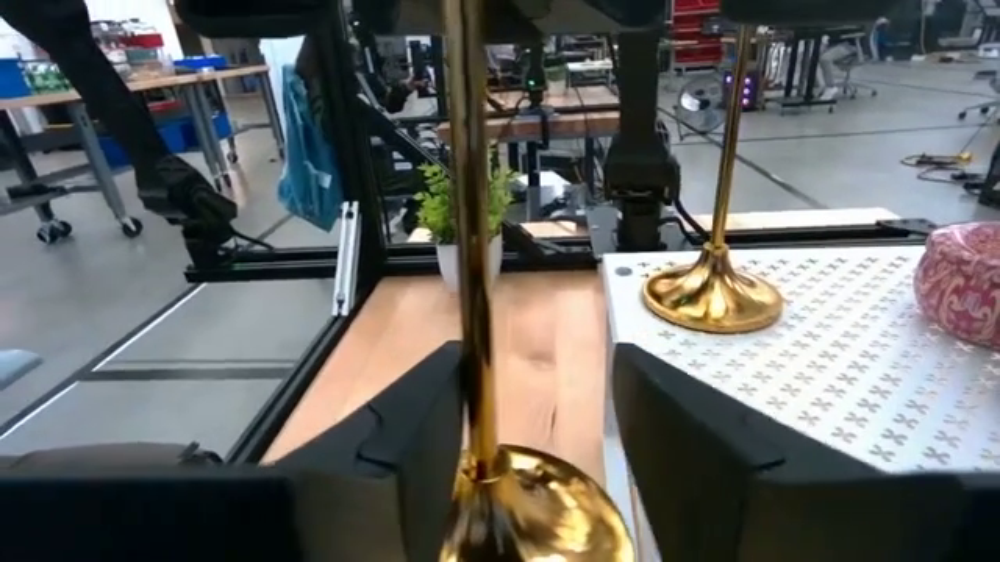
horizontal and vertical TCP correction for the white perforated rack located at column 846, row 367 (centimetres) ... right by 12.8 / down by 4.8
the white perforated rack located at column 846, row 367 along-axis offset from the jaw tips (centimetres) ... 7.9
